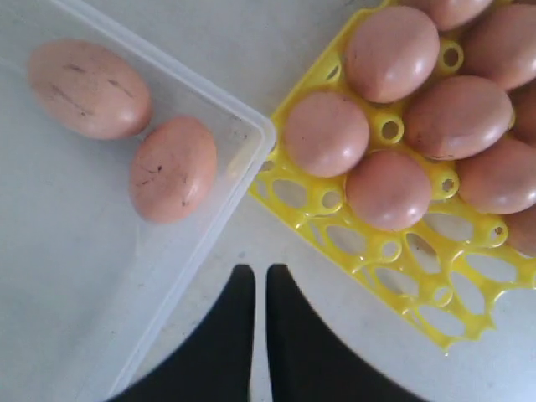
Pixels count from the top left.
[request] Quick check: is the speckled brown egg near x=327, y=127 more than 1 inch wide?
[reply] Yes.
[request] So in this shot, is the smooth brown egg near x=462, y=115 right or left of the speckled brown egg near x=327, y=127?
[reply] right
